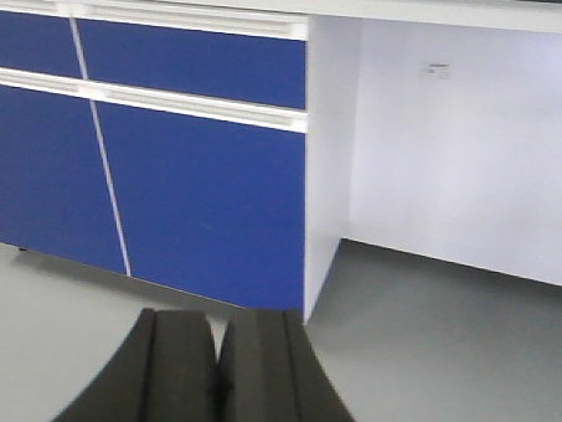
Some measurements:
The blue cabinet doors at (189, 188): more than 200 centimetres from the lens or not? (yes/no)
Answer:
no
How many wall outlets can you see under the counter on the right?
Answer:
There is one outlet-like fitting on the wall there.
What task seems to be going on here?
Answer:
No clear task; gripper facing cabinets
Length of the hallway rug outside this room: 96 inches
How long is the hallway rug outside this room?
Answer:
The hallway rug is 96 inches long.
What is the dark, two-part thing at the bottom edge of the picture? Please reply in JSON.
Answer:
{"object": "gripper fingers"}
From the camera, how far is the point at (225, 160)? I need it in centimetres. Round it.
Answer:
The camera is separated from the point at (225, 160) by 99 centimetres.
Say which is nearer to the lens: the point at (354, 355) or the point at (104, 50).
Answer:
Between the point at (354, 355) and the point at (104, 50), the one more in the foreground is the point at (104, 50).
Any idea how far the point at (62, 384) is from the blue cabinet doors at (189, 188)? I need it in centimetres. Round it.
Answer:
The distance separating the point at (62, 384) and the blue cabinet doors at (189, 188) is roughly 48 centimetres.
